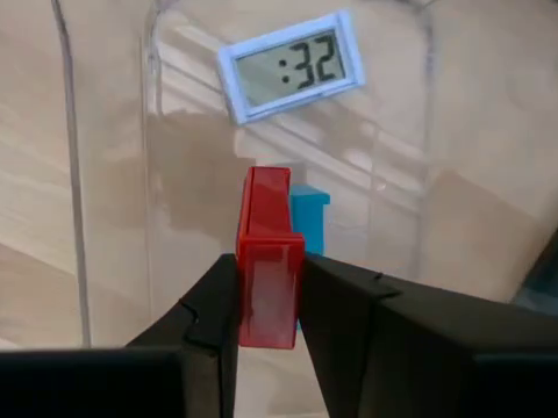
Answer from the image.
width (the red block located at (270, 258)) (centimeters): 1.7
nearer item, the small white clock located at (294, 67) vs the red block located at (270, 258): red block
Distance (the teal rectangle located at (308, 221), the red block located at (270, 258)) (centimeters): 7.7
